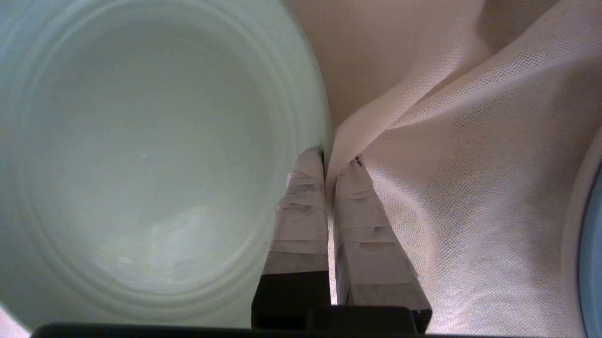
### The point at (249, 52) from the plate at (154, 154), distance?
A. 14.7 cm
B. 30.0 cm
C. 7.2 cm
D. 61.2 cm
C

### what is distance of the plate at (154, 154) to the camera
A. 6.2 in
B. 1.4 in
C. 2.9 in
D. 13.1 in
A

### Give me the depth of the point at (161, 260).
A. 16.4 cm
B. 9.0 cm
A

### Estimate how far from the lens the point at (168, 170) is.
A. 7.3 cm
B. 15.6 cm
B

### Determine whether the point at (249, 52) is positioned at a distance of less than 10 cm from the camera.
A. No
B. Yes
A

